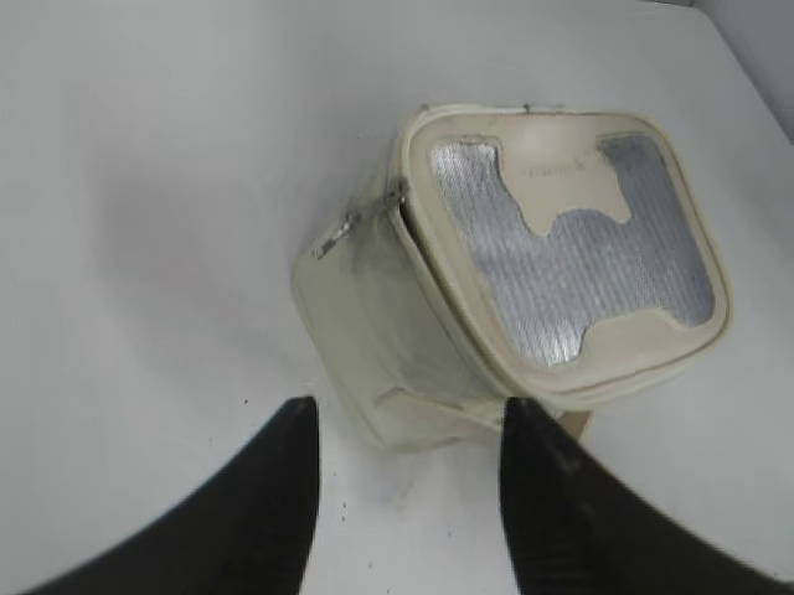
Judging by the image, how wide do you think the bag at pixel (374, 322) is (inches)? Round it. ~6 inches
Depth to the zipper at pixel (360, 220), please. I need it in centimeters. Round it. ~28 centimeters
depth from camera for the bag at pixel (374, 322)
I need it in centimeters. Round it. ~29 centimeters
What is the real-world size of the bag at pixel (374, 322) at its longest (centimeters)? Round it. ~23 centimeters
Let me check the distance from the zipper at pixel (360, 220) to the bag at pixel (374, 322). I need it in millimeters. ~51 millimeters
